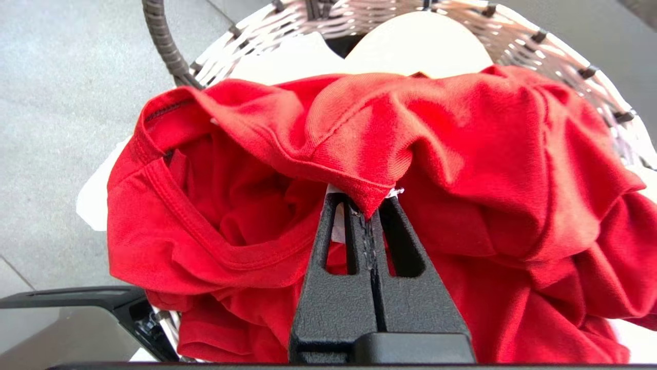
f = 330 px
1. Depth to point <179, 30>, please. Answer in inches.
24.9 in
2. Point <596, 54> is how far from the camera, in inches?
15.6 in
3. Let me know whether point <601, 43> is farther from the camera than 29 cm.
yes
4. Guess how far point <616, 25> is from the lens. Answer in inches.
14.0 in
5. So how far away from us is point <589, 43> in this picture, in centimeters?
39.4 cm
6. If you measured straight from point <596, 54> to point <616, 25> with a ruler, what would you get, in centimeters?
4.5 cm
